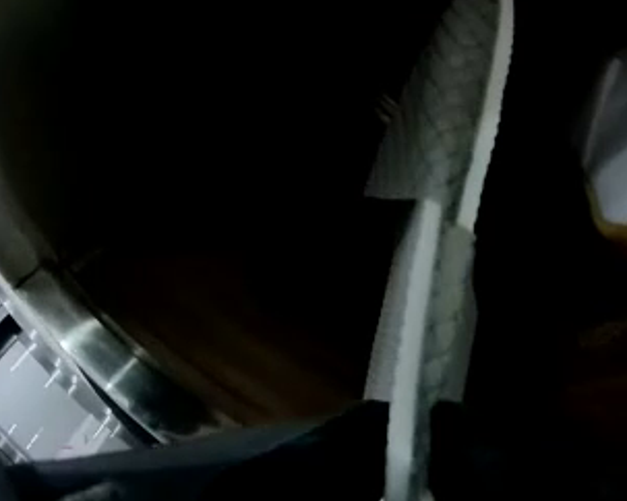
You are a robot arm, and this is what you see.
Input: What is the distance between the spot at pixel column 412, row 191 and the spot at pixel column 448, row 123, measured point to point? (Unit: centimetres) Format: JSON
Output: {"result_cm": 2.8}
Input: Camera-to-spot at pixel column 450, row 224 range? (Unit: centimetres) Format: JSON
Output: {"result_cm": 9.2}
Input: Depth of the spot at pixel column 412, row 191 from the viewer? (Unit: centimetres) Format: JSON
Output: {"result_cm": 9.9}
